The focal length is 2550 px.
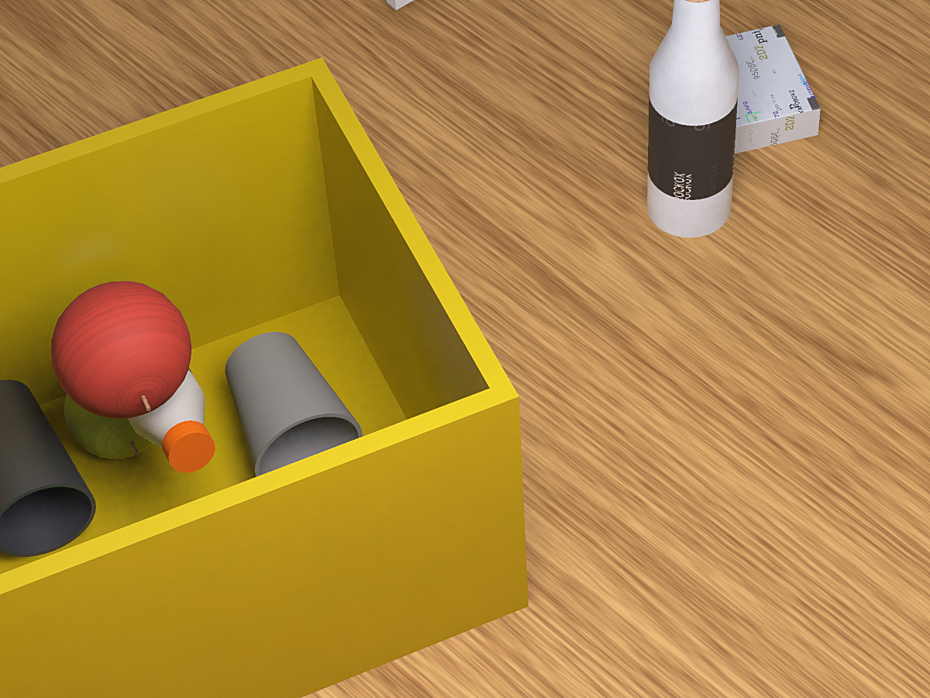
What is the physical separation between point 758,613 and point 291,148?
1.384 feet

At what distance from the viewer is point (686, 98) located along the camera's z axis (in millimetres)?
1692

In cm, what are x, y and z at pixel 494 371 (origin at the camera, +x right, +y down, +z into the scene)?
(1.7, 1.3, 145.6)

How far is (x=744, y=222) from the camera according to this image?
1.807 m

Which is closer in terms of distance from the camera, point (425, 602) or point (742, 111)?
point (425, 602)

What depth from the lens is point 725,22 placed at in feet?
6.339

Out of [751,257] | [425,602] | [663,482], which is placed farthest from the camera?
[751,257]

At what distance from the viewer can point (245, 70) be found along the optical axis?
1923mm

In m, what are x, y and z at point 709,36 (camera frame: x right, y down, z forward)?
(0.160, -0.205, 1.668)

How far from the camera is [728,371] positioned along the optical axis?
5.662 ft

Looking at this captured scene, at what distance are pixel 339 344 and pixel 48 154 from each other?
271 millimetres

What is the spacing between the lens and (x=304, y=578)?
148.7cm

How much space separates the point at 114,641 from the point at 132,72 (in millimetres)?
607

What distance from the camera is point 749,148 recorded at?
6.060 ft

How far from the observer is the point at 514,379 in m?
1.729

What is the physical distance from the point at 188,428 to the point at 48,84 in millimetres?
470

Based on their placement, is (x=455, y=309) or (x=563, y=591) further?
(x=563, y=591)
